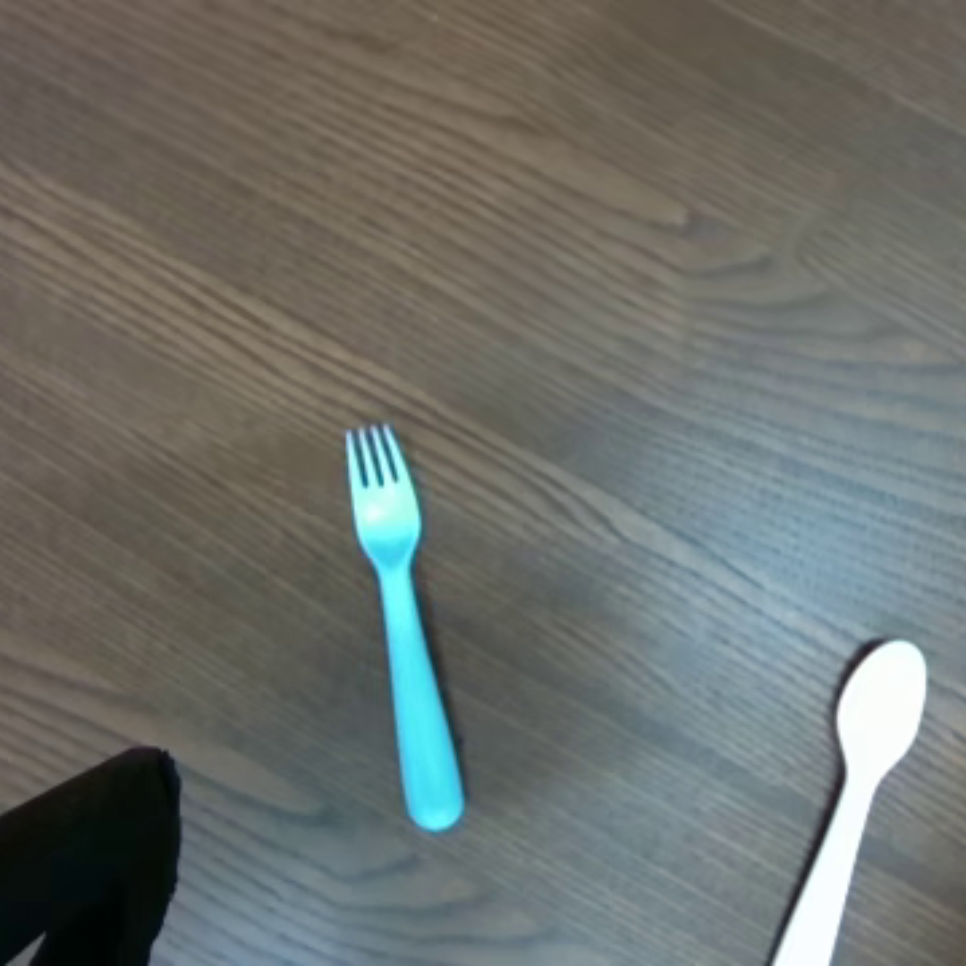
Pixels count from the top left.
Suppose a haze effect is added that grows stronger toward the bottom of the picture; which of the blue fork at column 385, row 497 or the white spoon at column 881, row 707 looks hazier?
Answer: The white spoon
With y growing downward, would a filter keeping objects whose y is greater than the y of the blue fork at column 385, row 497 keep the white spoon at column 881, row 707?
Answer: Yes
Which vertical edge of the frame is not the closest one to the white spoon at column 881, row 707, right or left?
Answer: Left
To widen the gap between the white spoon at column 881, row 707 and the blue fork at column 385, row 497 by moving only the white spoon at column 881, row 707, should it be shoved left or right in the image?
Answer: Right
